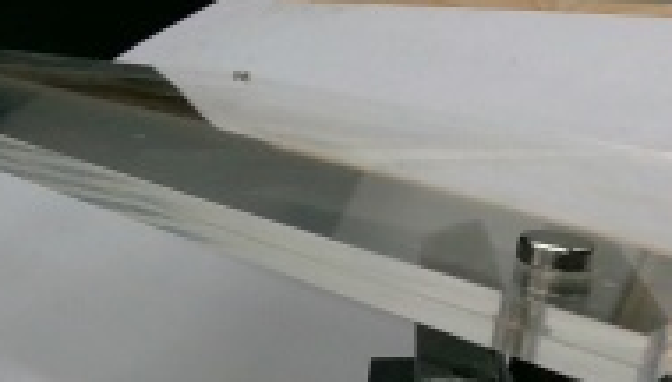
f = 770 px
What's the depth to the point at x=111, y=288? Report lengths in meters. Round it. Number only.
0.36
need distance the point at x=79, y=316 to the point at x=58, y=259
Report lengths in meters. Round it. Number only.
0.06
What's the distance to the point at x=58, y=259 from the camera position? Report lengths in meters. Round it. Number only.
0.39
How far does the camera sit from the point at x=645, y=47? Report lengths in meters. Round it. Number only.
0.39
